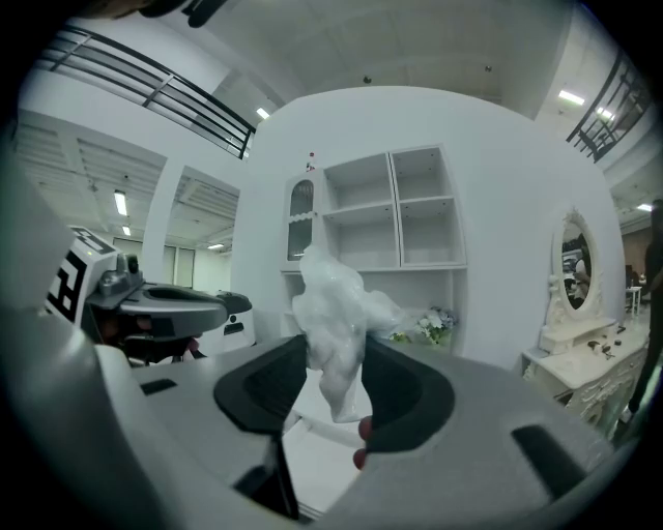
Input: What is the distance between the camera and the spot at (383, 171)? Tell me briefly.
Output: Seen from the camera, the spot at (383, 171) lies at a depth of 895 mm.
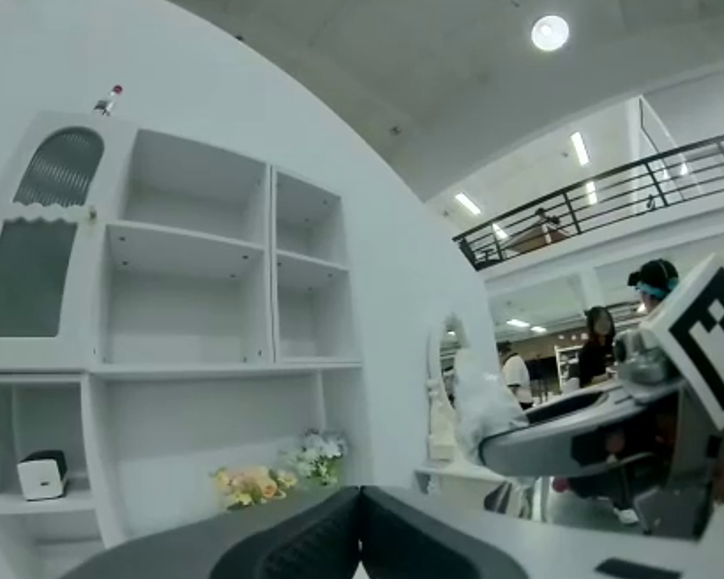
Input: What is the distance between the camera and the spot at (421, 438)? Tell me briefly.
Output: Seen from the camera, the spot at (421, 438) lies at a depth of 1207 mm.
